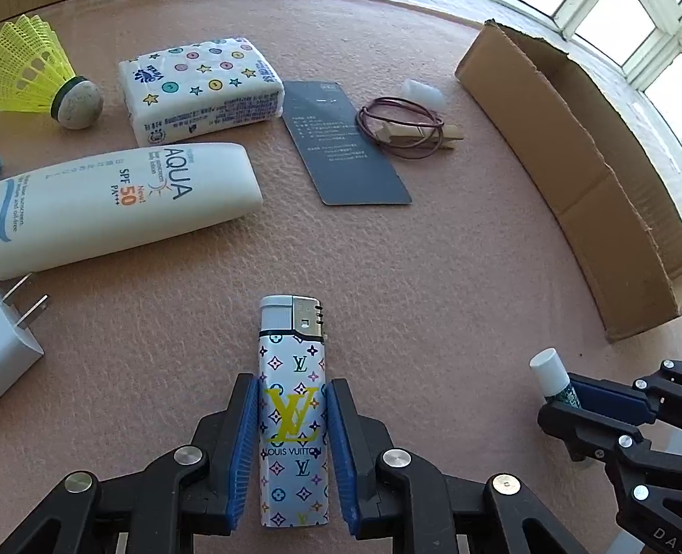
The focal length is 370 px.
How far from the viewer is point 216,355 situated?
0.414 ft

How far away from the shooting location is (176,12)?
0.681 ft

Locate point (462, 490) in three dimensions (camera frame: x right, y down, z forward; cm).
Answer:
(3.0, 4.9, 7.2)

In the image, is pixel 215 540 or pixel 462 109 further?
pixel 462 109

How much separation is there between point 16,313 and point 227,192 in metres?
0.098

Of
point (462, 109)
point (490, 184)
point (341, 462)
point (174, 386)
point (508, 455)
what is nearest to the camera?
point (341, 462)

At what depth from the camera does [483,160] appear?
0.761ft

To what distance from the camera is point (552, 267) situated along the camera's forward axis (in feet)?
0.699

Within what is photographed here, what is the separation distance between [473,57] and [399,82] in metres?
0.075

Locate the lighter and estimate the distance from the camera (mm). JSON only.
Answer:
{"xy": [293, 413], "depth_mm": 111}

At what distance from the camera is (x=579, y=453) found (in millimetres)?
125

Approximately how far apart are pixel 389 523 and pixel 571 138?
0.246 meters

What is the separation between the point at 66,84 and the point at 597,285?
341 mm

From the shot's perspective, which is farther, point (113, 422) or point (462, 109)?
point (462, 109)

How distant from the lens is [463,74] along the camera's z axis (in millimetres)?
264

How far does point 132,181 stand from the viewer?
115 millimetres

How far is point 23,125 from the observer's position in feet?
0.434

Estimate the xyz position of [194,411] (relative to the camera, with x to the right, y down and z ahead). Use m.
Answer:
(-0.051, 0.048, 0.115)
